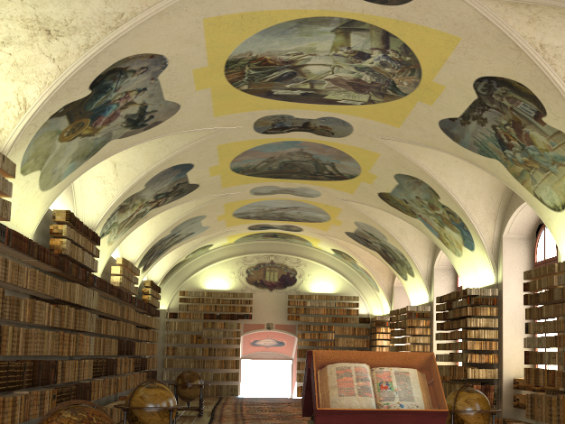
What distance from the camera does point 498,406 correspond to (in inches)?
823

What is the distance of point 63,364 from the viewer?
1700cm

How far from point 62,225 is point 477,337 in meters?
10.9

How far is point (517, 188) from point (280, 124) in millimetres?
5888

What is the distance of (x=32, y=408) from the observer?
47.4 feet

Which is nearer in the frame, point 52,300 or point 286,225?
point 52,300

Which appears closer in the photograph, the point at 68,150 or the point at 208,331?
the point at 68,150

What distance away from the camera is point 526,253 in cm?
2130

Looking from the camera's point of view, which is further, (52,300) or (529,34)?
(52,300)

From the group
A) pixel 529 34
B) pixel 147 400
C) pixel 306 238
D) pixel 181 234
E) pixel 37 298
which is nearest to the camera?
pixel 529 34

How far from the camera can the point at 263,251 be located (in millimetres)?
38912

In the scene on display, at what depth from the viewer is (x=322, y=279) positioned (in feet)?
127

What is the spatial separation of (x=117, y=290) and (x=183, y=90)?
9540mm

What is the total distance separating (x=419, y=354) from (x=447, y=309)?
1606 centimetres

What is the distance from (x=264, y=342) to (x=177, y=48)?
27.2 meters

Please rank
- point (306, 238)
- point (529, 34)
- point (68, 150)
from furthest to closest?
point (306, 238) → point (68, 150) → point (529, 34)

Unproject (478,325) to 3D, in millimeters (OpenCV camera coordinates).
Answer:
(5239, 3021, 20909)

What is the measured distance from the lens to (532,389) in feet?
63.1

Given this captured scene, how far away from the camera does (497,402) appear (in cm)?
2096

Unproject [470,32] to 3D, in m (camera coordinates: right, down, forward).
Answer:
(3.06, -2.91, 12.96)

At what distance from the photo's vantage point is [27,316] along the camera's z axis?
14033 millimetres

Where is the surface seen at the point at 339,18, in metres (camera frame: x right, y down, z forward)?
(0.96, -3.21, 13.48)

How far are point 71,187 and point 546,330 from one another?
468 inches
